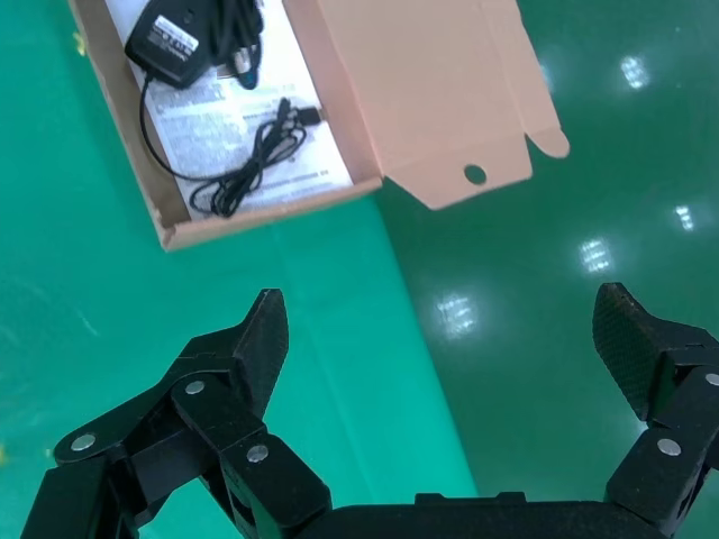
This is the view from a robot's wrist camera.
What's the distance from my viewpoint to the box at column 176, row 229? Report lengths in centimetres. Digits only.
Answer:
35.8
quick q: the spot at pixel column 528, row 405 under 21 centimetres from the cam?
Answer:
no
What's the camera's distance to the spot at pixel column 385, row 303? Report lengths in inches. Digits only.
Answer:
18.2
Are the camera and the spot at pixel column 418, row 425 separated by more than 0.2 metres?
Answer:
yes
